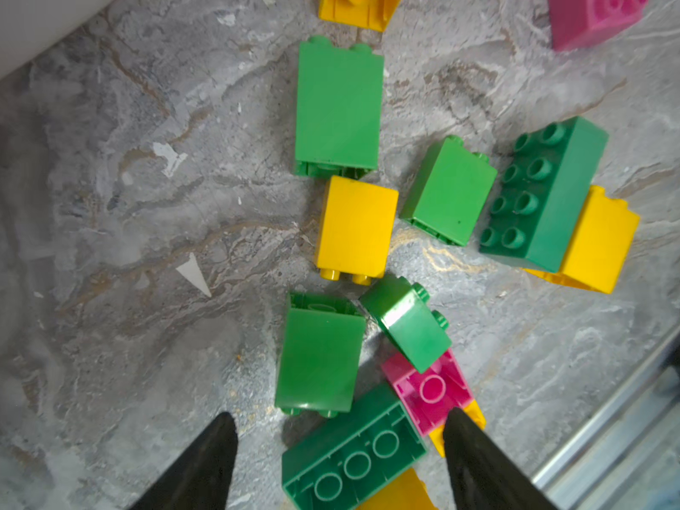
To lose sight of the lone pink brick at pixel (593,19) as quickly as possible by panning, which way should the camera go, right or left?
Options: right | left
left
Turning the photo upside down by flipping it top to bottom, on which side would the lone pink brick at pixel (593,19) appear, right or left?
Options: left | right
right
